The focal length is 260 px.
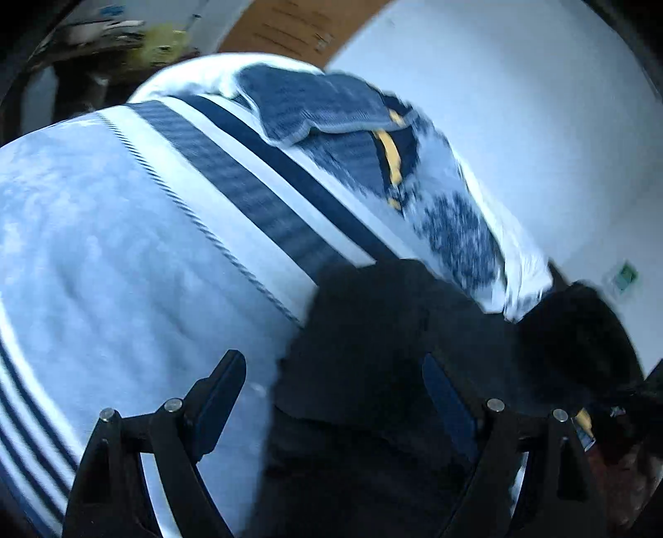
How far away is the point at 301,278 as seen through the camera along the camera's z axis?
330 millimetres

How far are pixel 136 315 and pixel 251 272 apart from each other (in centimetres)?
14.1

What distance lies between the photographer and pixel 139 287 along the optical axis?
0.186 metres

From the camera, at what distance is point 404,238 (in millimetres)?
654

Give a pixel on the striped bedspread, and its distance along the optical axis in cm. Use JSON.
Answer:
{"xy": [124, 232], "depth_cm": 20.1}

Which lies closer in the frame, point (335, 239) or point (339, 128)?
point (335, 239)

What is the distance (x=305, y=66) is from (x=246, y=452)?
38.65 inches

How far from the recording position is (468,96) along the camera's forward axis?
3.871ft

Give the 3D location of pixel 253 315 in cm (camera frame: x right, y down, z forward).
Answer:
(-8.0, 3.2, 25.2)

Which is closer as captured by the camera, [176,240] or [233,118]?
[176,240]

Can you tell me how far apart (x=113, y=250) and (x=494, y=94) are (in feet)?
6.740

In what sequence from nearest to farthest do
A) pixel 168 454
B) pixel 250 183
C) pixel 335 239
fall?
1. pixel 168 454
2. pixel 250 183
3. pixel 335 239

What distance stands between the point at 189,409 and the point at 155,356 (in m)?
0.141

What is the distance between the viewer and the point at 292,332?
10.67 inches

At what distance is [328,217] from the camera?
0.468 m

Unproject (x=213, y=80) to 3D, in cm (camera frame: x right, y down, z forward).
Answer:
(-35.4, -60.9, 51.5)

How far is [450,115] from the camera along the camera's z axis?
1.312 metres

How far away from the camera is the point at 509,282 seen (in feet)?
2.260
